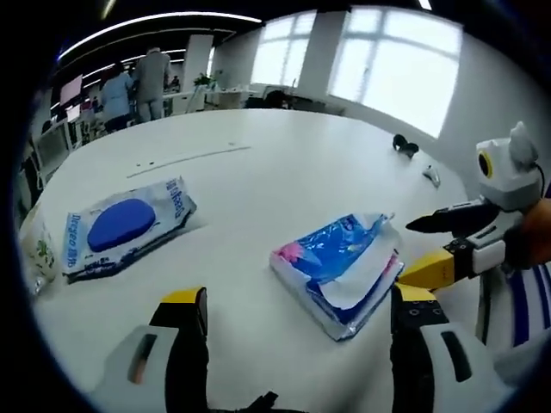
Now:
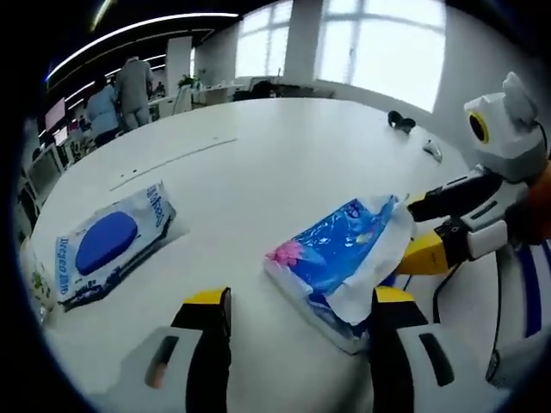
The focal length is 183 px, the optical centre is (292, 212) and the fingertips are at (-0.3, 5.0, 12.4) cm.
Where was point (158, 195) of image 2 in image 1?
[179, 190]
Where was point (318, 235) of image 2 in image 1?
[316, 241]
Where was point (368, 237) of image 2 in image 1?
[358, 247]
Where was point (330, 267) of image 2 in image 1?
[324, 266]
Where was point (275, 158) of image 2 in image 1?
[285, 170]
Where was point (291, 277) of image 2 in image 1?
[292, 271]
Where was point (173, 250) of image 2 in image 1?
[189, 240]
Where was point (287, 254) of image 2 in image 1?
[290, 253]
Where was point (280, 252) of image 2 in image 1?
[284, 250]
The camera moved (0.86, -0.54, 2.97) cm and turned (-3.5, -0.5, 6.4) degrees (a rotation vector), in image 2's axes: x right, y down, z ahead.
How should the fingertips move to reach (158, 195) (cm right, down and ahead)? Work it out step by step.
Same point in image 1: (179, 190)
Lens distortion: too large to triangulate
Depth by eye ≈ 17.4 cm
Right of the camera ≈ -15.9 cm
Down from the camera ≈ -2.0 cm
Offset = (right, down, depth) − fingertips = (-15.9, -2.0, 17.4) − (-0.3, 5.0, 12.4) = (-15.6, -7.0, 5.0) cm
Between the fingers? no
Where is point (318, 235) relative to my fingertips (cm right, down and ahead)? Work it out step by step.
Same point in image 1: (316, 241)
Lens distortion: small
With the camera's turn undone = (316, 241) rotated by (3.5, 0.5, -6.4) degrees = (320, 227)
Shift in y = 227 − 235 = -8 px, too small to triangulate
Depth by eye ≈ 16.5 cm
Right of the camera = (x − centre x) × depth / focal length = (318 − 292) × 16.5 / 183 = 2.3 cm
Down from the camera = (y − centre y) × depth / focal length = (235 − 212) × 16.5 / 183 = 2.1 cm
Offset = (right, down, depth) − fingertips = (2.3, 2.1, 16.5) − (-0.3, 5.0, 12.4) = (2.6, -2.9, 4.1) cm
Between the fingers? no
